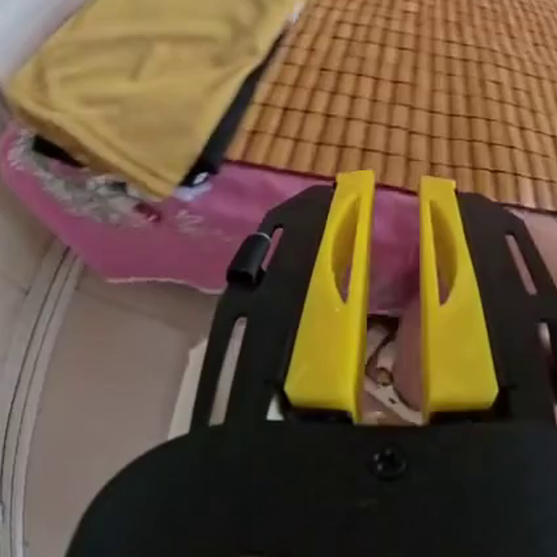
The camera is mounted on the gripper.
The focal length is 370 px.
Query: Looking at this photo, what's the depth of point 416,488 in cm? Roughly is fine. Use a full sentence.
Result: Point 416,488 lies at roughly 5 cm from the camera.
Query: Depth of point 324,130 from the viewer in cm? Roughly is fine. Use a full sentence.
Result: Relative to the camera, point 324,130 sits at a depth of 42 cm.
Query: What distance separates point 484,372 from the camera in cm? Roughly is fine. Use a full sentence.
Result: Relative to the camera, point 484,372 sits at a depth of 6 cm.
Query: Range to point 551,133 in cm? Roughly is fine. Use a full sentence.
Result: The estimated depth of point 551,133 from the camera is 38 cm.
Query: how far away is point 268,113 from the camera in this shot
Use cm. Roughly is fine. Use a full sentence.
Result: Looking through the camera, point 268,113 is about 44 cm away.
